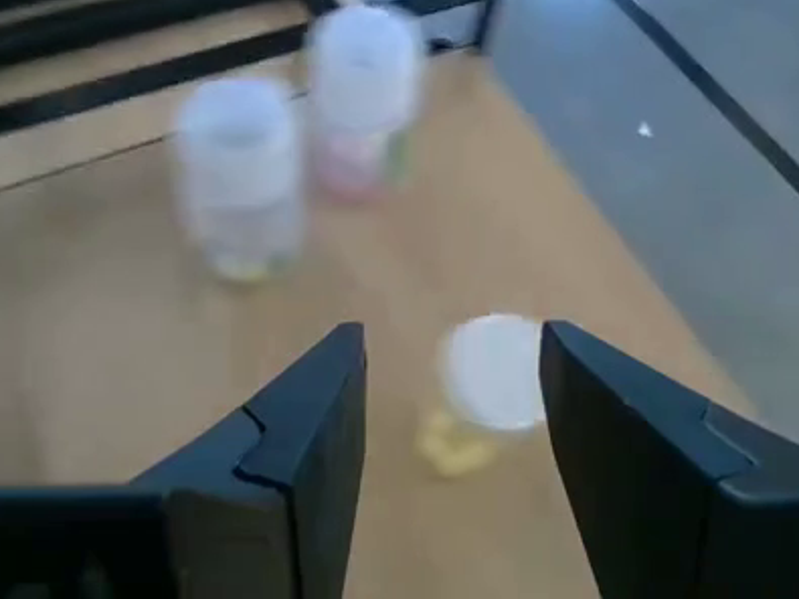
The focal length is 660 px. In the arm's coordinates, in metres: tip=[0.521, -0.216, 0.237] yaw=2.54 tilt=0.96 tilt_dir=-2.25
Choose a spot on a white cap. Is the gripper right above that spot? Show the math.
White cap: pixel (494, 343)
Going straight down, the gripper lands at: (400, 482)
Offset right in the image ≈ 0.014 m
Offset up in the image ≈ 0.015 m
Image right, in the arm's axes = (cos(yaw), sin(yaw)) = (cos(2.54), sin(2.54)) = (-0.824, 0.566)
Image up, in the arm's axes = (-sin(yaw), cos(yaw)) = (-0.566, -0.824)
Move = offset right × image right + offset up × image up = 0.014 × (-0.824, 0.566) + 0.015 × (-0.566, -0.824) = (-0.020, -0.004) m
Goal = tip + move = (0.521, -0.216) + (-0.020, -0.004) = (0.501, -0.220) m
Length of the move = √((-0.020)² + (-0.004)²) = 0.02040 m
Lined up (within 0.02 m)? 0.02040 ≥ 0.02, so no
